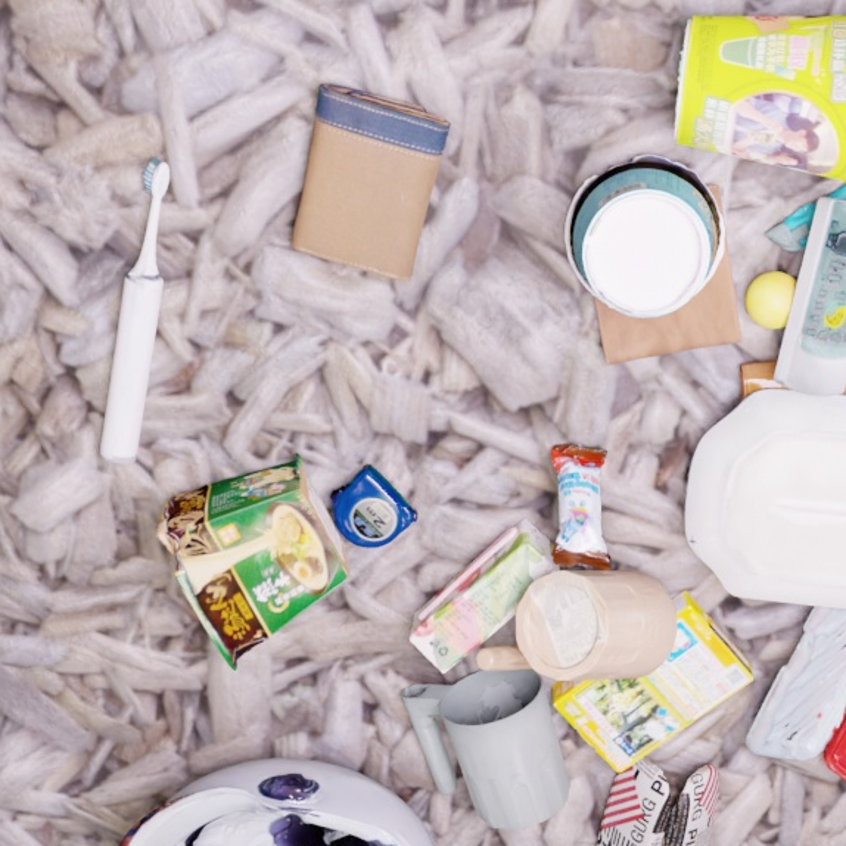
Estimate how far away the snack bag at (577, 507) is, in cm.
99.1
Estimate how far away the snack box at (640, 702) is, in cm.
107.9
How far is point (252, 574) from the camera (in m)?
0.933
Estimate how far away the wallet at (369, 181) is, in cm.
92.1
